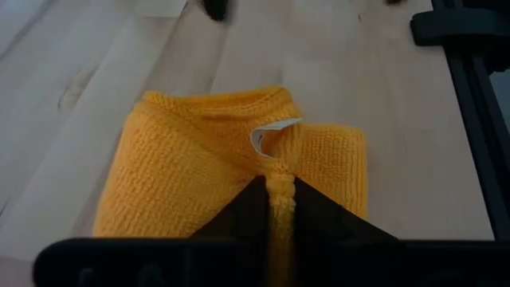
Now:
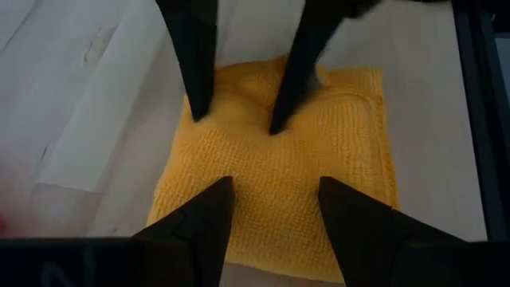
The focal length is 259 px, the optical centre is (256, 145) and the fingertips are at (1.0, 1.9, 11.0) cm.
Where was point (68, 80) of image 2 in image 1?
[39, 125]
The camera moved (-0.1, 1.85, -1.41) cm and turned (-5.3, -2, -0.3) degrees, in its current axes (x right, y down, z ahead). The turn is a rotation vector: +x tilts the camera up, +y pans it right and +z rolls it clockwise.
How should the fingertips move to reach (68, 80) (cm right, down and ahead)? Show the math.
Same point in image 1: (39, 125)
Lens distortion: small, but the parallax is too slight for a reliable depth
Estimated depth ≈ 18.4 cm
Right of the camera ≈ -13.5 cm
Down from the camera ≈ -4.7 cm
Offset = (right, down, depth) - fingertips = (-13.5, -4.7, 18.4) - (1.0, 1.9, 11.0) = (-14.5, -6.6, 7.4) cm
Between the fingers? no
